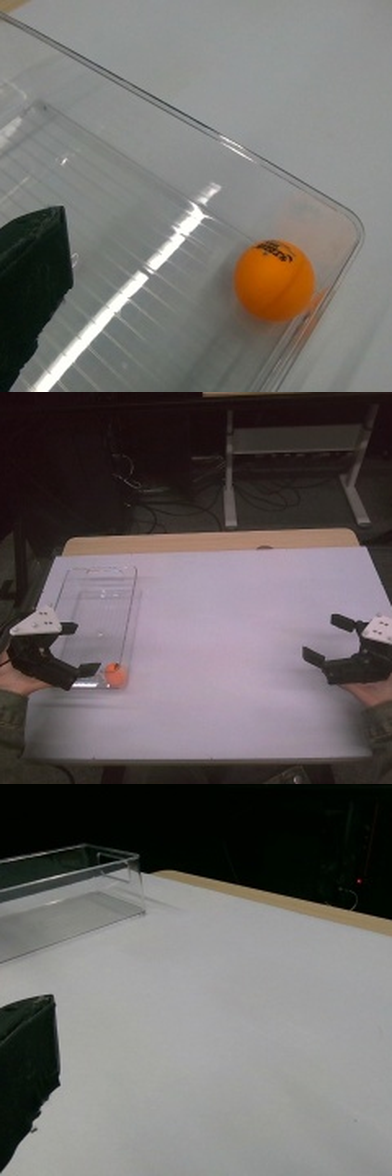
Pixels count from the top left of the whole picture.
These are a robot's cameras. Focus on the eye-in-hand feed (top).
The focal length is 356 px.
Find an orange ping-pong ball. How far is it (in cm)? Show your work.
Location: (275, 278)
Edge pixels: (274, 241), (274, 322)
Apparent size = 322 - 241 = 81 px
Physical size ≈ 3.9 cm
Distance from the camera = focal length × physical size / apparent size = 356 × 3.9 / 81 = 17.1 cm
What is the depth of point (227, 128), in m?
0.273
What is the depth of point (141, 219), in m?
0.232
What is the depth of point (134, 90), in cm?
29.1
